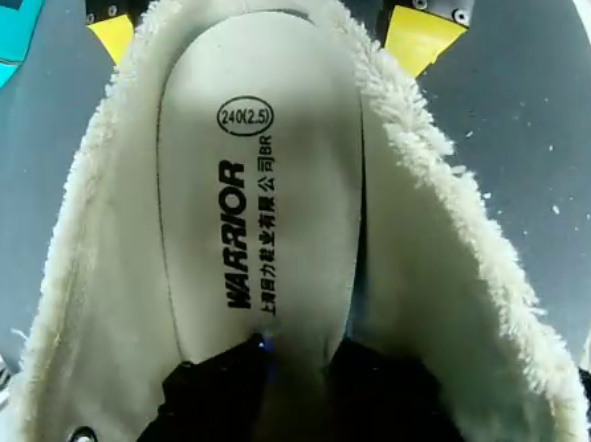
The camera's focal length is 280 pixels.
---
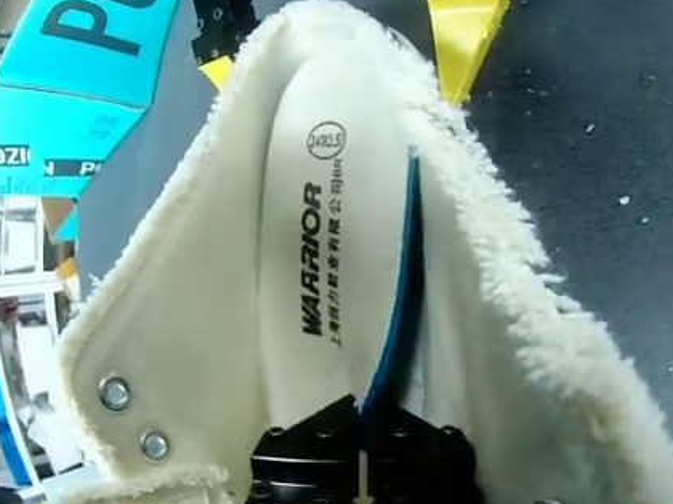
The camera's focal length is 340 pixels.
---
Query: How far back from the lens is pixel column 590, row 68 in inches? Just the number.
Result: 3.1
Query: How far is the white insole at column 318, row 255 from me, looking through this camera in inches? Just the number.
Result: 3.9
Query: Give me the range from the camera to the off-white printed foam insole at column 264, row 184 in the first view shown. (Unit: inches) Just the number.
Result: 3.2
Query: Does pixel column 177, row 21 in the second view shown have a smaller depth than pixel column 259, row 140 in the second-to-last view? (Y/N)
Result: N
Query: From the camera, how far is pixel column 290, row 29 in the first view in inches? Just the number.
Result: 2.7
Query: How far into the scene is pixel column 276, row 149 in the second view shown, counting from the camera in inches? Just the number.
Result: 4.3
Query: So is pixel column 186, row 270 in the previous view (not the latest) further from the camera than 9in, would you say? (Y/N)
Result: N
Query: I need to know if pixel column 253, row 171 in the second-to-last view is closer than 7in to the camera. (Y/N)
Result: Y
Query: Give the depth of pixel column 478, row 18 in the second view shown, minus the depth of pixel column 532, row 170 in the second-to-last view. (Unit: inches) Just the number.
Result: -0.8
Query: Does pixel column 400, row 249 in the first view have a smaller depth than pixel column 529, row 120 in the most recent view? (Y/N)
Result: Y
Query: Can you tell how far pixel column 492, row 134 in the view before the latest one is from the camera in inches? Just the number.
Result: 3.5
